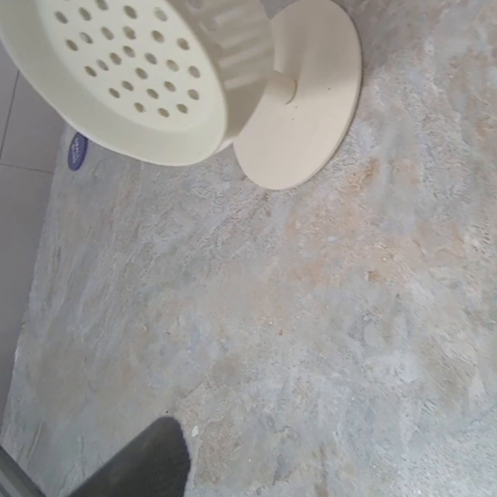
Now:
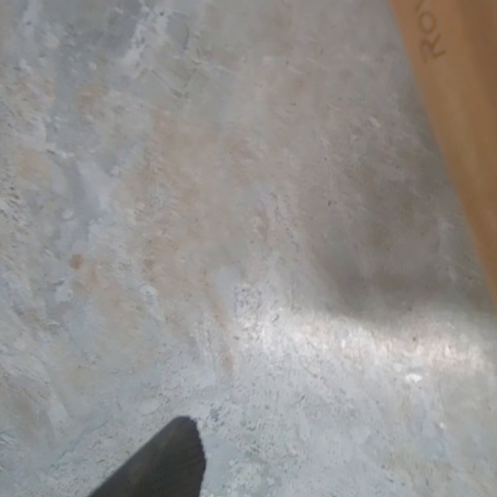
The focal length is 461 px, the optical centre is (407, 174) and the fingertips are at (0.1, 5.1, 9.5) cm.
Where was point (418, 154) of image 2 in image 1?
out of view
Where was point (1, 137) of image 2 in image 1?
[487, 204]
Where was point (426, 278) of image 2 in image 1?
out of view
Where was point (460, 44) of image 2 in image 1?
out of view
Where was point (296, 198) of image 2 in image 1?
out of view
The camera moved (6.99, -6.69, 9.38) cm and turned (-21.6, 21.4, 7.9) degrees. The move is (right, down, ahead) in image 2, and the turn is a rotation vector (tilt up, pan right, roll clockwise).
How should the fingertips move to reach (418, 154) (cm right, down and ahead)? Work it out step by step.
Same point in image 1: out of view, so can't triangulate
Depth by eye ≈ 10.9 cm
Right of the camera = (x - centre x) · depth / focal length = (418 - 407) · 10.9 / 461 = 0.3 cm
Down from the camera = (y - centre y) · depth / focal length = (154 - 174) · 10.9 / 461 = -0.5 cm
Offset = (right, down, depth) - fingertips = (0.3, -0.5, 10.9) - (0.1, 5.1, 9.5) = (0.2, -5.6, 1.4) cm
Between the fingers? no
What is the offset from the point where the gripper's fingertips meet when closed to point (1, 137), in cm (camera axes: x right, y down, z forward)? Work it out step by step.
Same point in image 1: (487, 204)
Lens distortion: small
Corrected for the turn = (487, 204) rotated by (21.6, -21.4, -7.9) degrees = (302, 24)
Disparity in x = 302 - 1 = 301 px
Pixels from centre = 302 - 407 = -105 px
Depth = (focal length · move right - pixels from centre · move ahead) / disparity = (461 · 6.99 - (-105) · 9.38) / 301 = (3222.39 - (-984.9)) / 301 = 4207.29 / 301 = 14.0 cm
Right of the camera = (x - centre x) · depth / focal length = (1 - 407) · 14.0 / 461 = -12.3 cm
Down from the camera = (y - centre y) · depth / focal length = (137 - 174) · 14.0 / 461 = -1.1 cm
Offset = (right, down, depth) - fingertips = (-12.3, -1.1, 14.0) - (0.1, 5.1, 9.5) = (-12.4, -6.2, 4.5) cm
Between the fingers? no
